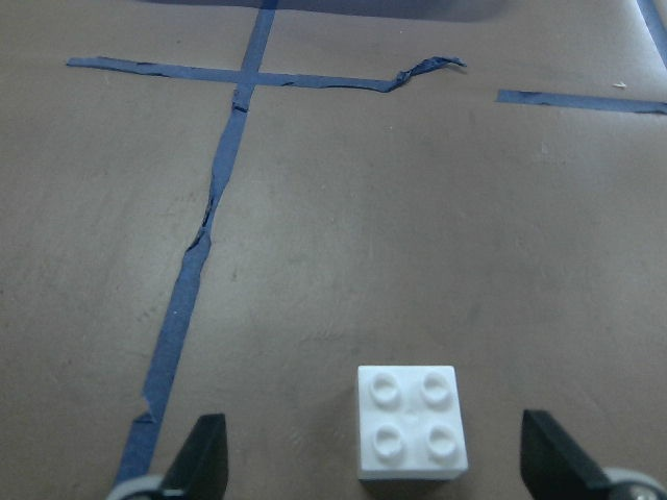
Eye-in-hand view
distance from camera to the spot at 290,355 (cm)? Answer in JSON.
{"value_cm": 18.2}

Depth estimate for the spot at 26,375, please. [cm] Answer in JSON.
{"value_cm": 17.6}

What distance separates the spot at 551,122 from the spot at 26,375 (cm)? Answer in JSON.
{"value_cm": 26.2}

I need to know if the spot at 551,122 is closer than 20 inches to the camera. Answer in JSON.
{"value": true}

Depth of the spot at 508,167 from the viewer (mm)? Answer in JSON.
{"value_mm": 234}

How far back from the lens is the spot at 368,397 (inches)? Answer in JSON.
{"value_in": 6.0}

